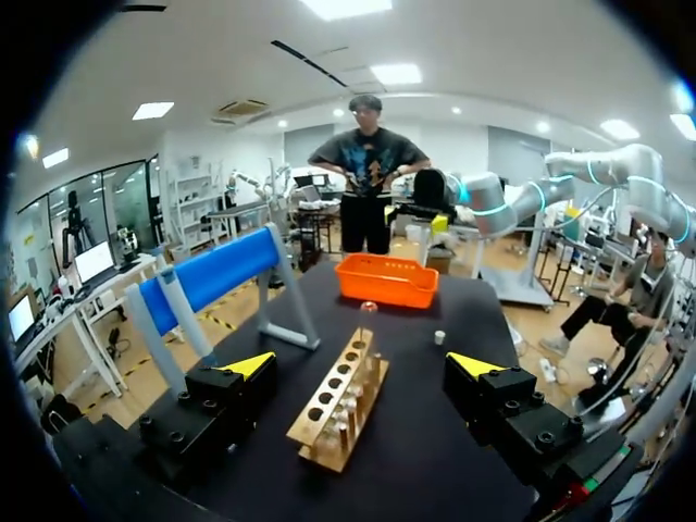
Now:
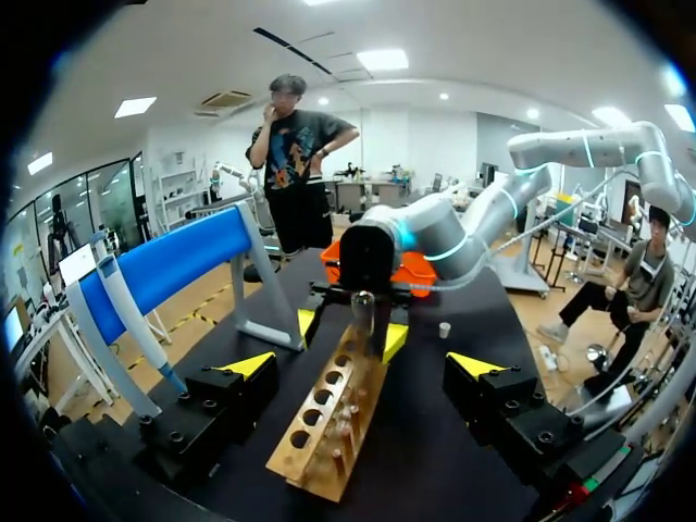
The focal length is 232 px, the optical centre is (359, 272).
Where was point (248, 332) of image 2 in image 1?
[269, 333]
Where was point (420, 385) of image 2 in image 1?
[415, 382]
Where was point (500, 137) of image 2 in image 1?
[509, 151]
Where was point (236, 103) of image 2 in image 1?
[252, 112]
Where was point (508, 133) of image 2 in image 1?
[517, 147]
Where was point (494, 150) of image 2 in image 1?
[504, 164]
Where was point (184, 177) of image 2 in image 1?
[200, 182]
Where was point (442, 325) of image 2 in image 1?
[437, 333]
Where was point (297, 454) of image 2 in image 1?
[312, 425]
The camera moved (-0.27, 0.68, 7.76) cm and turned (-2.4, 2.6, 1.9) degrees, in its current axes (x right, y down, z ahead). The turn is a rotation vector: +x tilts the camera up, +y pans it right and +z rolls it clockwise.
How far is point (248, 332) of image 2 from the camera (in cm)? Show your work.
Match in image 1: (269, 333)
Lens distortion: too large to triangulate
Depth by eye ≈ 43.7 cm
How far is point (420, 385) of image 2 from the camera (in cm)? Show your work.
Match in image 1: (415, 382)
Lens distortion: too large to triangulate
Depth by eye ≈ 33.0 cm
